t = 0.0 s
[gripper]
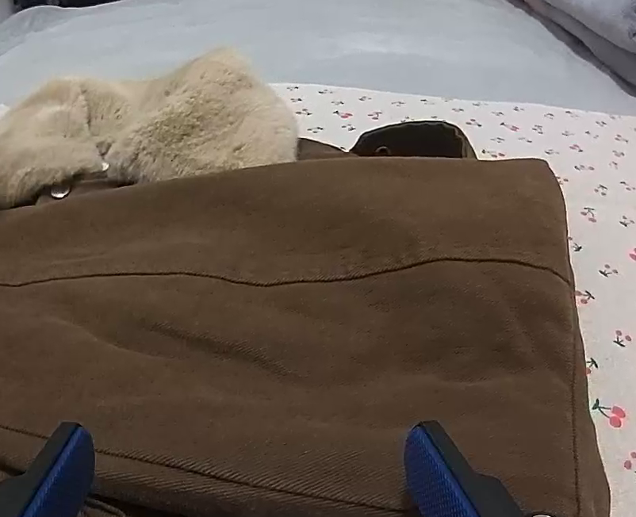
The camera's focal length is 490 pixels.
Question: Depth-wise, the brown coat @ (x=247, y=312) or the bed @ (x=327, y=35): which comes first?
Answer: brown coat

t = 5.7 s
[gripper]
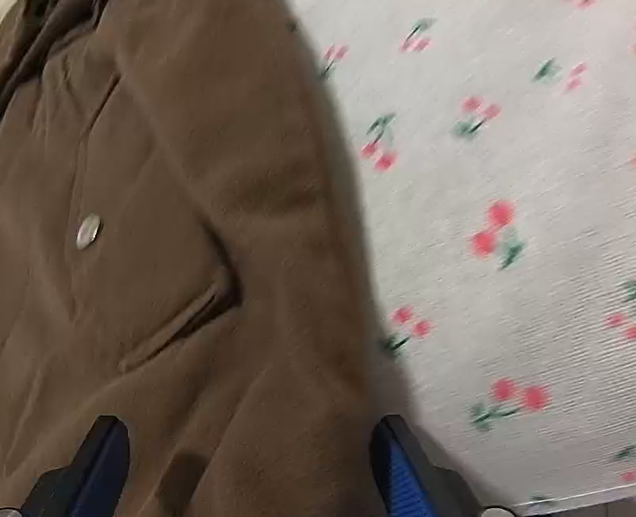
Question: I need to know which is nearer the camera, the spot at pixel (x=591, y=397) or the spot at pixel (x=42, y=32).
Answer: spot at pixel (x=591, y=397)

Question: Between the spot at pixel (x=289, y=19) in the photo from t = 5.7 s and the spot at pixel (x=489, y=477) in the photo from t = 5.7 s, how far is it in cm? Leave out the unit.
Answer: 17.5

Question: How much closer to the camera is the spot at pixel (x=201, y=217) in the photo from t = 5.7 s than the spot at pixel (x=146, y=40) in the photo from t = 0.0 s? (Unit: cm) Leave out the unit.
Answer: 56.3

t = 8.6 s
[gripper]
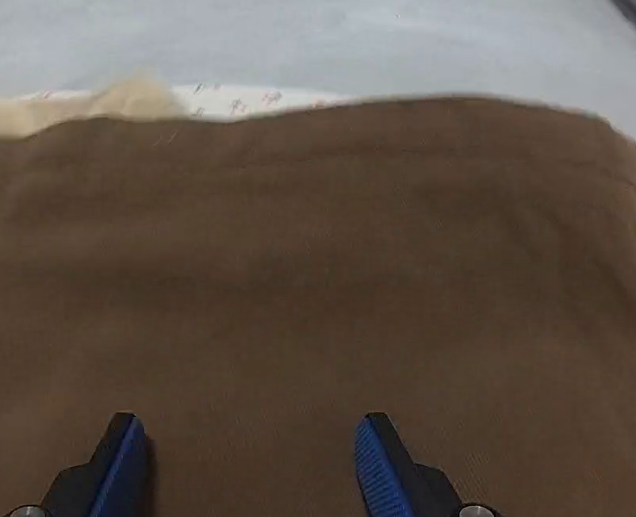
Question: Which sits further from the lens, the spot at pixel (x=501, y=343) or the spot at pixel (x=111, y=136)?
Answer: spot at pixel (x=111, y=136)

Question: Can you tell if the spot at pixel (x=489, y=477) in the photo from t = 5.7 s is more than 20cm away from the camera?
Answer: No.

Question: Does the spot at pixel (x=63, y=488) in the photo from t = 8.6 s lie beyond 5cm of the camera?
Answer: Yes.

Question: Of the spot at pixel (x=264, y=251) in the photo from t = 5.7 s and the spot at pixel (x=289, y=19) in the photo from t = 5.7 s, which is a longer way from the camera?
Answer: spot at pixel (x=289, y=19) in the photo from t = 5.7 s

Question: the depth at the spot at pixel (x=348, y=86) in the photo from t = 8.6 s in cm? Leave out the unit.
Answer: 32.6

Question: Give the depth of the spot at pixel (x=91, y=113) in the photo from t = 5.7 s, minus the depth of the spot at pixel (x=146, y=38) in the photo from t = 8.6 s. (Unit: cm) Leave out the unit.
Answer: -17.5

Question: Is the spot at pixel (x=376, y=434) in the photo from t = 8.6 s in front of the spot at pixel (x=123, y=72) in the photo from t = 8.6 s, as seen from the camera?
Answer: Yes.

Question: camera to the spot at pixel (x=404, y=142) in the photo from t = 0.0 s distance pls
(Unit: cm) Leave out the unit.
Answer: 30.8

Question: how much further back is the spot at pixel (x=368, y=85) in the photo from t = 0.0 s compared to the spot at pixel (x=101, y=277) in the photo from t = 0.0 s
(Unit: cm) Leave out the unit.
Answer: 27.9

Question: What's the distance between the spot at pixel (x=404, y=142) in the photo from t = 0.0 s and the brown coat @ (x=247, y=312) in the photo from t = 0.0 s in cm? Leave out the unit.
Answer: 17.0

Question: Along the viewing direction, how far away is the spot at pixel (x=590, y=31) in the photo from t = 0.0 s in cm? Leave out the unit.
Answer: 58.3

